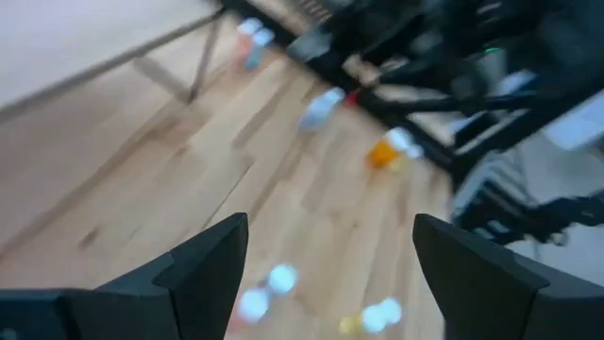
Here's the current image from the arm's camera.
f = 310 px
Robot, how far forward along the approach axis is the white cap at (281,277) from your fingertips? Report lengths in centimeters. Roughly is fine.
Approx. 15 cm.
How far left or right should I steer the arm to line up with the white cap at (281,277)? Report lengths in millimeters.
33 mm to the left, approximately.
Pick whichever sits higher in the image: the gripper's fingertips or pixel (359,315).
In the image, the gripper's fingertips appear higher than pixel (359,315).
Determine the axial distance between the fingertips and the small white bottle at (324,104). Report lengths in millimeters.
It's 403 mm.
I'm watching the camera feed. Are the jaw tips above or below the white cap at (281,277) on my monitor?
The jaw tips appear above the white cap at (281,277) in the picture.
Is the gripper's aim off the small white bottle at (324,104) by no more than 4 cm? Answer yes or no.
Yes.
